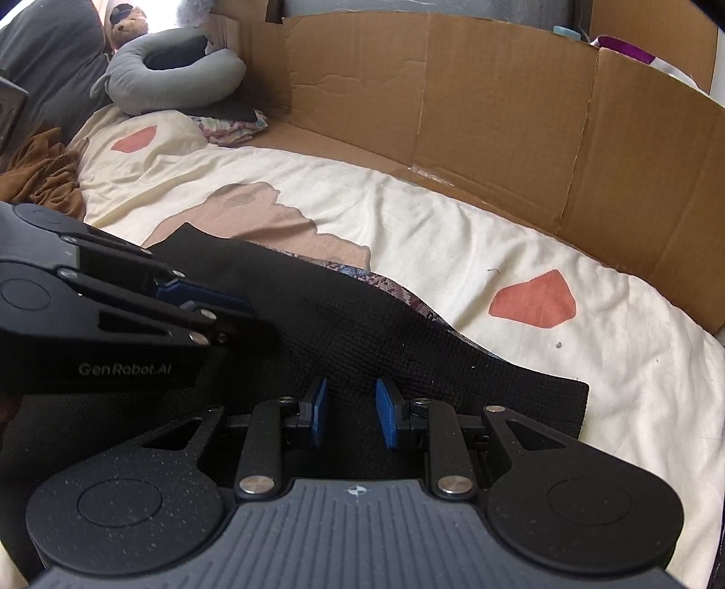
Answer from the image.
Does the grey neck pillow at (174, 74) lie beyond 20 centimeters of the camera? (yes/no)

yes

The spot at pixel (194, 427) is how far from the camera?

7.6 centimeters

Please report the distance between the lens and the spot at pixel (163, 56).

41.5 centimeters

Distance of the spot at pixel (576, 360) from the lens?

18.8 centimeters

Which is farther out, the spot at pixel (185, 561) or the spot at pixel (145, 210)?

the spot at pixel (145, 210)

